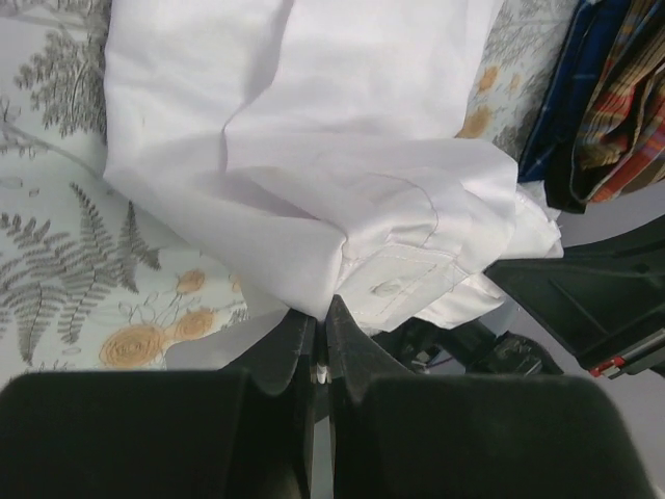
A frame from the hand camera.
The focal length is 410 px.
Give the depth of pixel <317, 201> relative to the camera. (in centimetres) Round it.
approx. 15 centimeters
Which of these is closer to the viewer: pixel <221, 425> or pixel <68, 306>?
pixel <221, 425>
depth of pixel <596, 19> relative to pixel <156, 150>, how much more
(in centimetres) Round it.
approx. 16 centimeters
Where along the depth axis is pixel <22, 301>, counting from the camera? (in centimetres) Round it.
approx. 20 centimeters
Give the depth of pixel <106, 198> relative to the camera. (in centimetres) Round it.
approx. 20 centimeters
